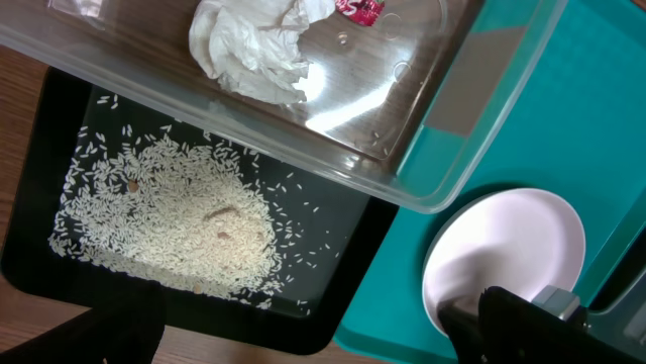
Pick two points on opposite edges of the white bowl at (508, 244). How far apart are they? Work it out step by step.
Physical size ≈ 18.6 cm
Edges: (423, 279), (582, 225)
Apparent size = √((582 - 423)² + (279 - 225)²) = 168 px
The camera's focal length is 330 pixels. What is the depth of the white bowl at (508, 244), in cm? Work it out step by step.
Depth = focal length × physical size / apparent size = 330 × 18.6 / 168 = 36.5 cm
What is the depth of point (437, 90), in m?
0.29
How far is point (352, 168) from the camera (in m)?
0.25
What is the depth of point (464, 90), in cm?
24.7
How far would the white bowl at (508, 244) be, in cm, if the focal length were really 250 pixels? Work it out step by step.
Depth = focal length × physical size / apparent size = 250 × 18.6 / 168 = 27.7 cm
